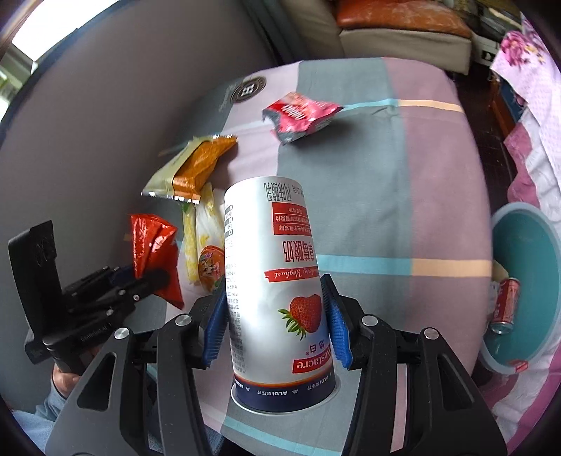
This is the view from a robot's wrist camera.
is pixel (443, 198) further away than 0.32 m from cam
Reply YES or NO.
NO
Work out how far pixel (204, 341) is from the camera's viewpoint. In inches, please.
2.7 in
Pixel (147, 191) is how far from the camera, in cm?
26.7 cm
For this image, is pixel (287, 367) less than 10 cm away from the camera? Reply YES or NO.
YES
